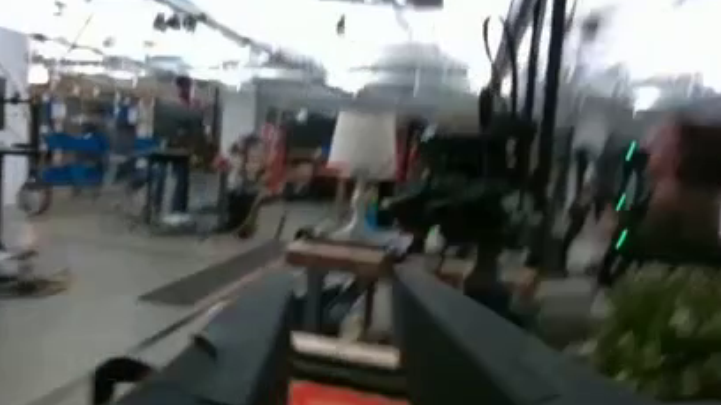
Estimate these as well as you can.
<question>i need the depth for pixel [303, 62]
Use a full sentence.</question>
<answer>In camera coordinates, pixel [303, 62] has a depth of 17.6 feet.</answer>
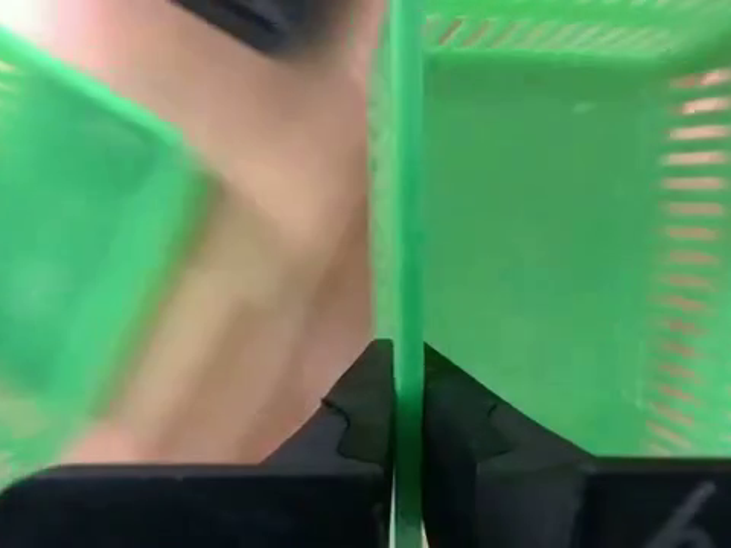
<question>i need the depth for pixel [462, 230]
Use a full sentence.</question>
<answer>In camera coordinates, pixel [462, 230] has a depth of 0.6 feet.</answer>
